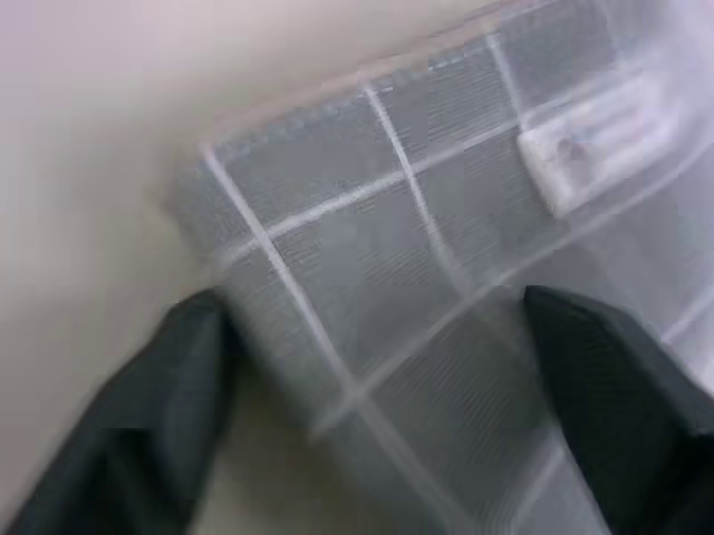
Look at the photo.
Give me the range from the camera to pixel (445, 381).
Depth: 0.085 m.
Say the depth of pixel (625, 164).
Roughly 0.117 m.
Is it more than 0.2 m from the camera to pixel (616, 275)?
No
What's the as-the-crow-flies distance from pixel (625, 164) to pixel (601, 73)?
About 0.026 m apart.
What's the camera depth reading for pixel (658, 176)?
It's roughly 0.121 m from the lens.
I need to know: is pixel (614, 263) over 0.2 m from the camera?
No
Work out how far pixel (614, 263) is from pixel (658, 176).
It's about 0.032 m.
